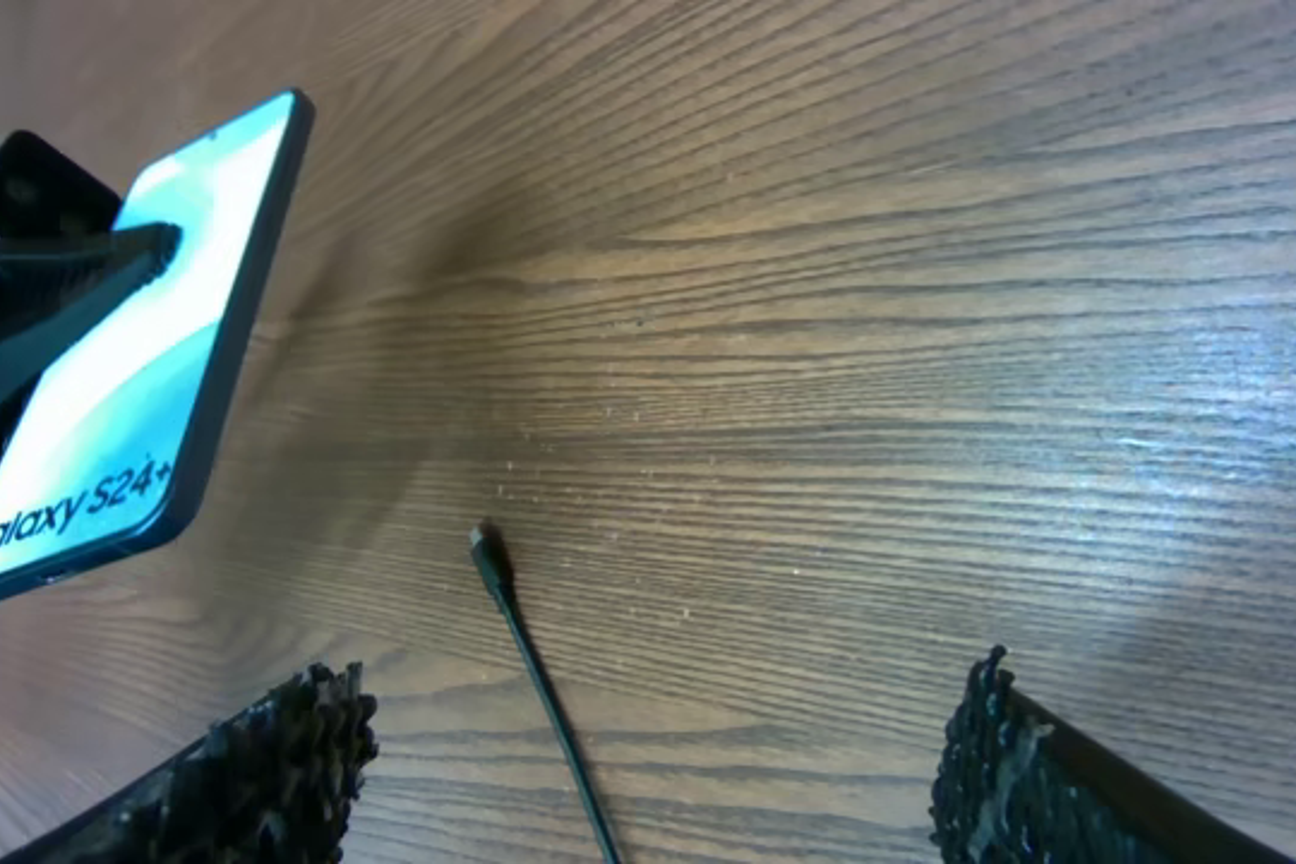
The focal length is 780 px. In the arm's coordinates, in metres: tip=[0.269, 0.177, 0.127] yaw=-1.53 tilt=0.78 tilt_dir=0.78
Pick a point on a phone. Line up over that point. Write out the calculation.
Phone: at (94, 490)
Going straight down, the gripper lands at: (957, 611)
Gap right in the picture ≈ -0.146 m
Gap up in the picture ≈ 0.029 m
Picture right, in the arm's axes = (cos(yaw), sin(yaw)) = (cos(-1.53), sin(-1.53)) = (0.041, -0.999)
Picture up, in the arm's axes = (-sin(yaw), cos(yaw)) = (0.999, 0.041)
Move = gap right · picture right + gap up · picture up = -0.146 · (0.041, -0.999) + 0.029 · (0.999, 0.041) = (0.023, 0.147) m
New position = tip + move = (0.269, 0.177) + (0.023, 0.147) = (0.292, 0.324) m
Length of the move = √(0.023² + 0.147²) = 0.149 m
Lined up to begin with (within 0.02 m)? 0.149 ≥ 0.02, so no
